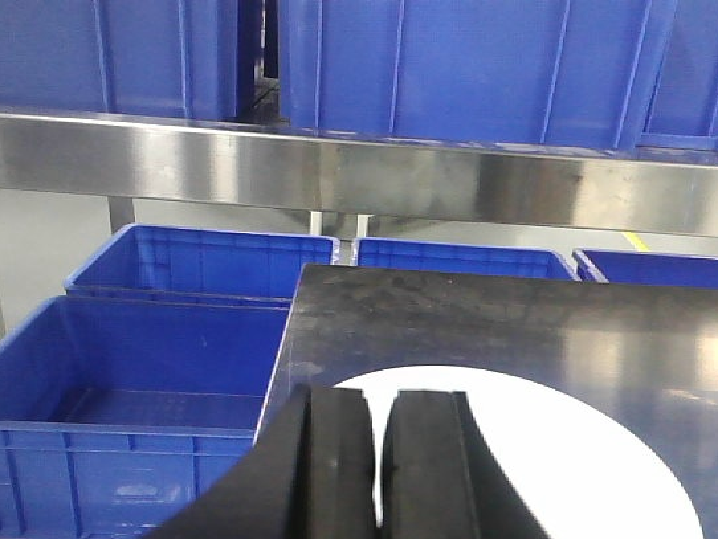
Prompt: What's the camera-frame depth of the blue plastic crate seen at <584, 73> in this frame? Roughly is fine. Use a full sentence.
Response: From the look of it, the blue plastic crate seen at <584, 73> is 559 mm from the camera.

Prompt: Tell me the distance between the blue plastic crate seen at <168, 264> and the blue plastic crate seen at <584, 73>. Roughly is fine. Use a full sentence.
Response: The 3D distance between the blue plastic crate seen at <168, 264> and the blue plastic crate seen at <584, 73> comes to 959 mm.

